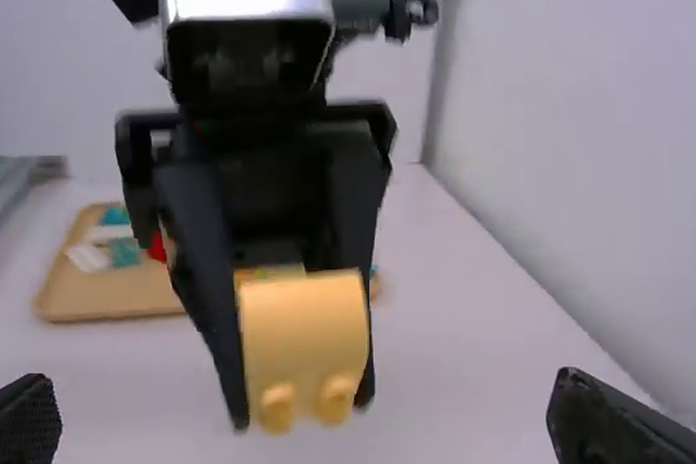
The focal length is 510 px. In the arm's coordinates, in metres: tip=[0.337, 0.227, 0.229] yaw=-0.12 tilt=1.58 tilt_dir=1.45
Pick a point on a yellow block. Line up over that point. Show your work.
Yellow block: at (303, 344)
Spot straight below the gripper: below the picture
Offset right in the picture ≈ 0.001 m
Offset up in the picture ≈ 0.027 m
Picture right, in the arm's axes = (cos(yaw), sin(yaw)) = (cos(-0.12), sin(-0.12)) = (0.993, -0.120)
Picture up, in the arm's axes = (-sin(yaw), cos(yaw)) = (0.120, 0.993)
Move = offset right × picture right + offset up × picture up = 0.001 × (0.993, -0.120) + 0.027 × (0.120, 0.993) = (0.004, 0.027) m
Goal = tip + move = (0.337, 0.227) + (0.004, 0.027) = (0.341, 0.254) m
Distance to move = √(0.004² + 0.027²) = 0.027 m
Already lined up (within 0.02 m)? 0.027 ≥ 0.02, so no
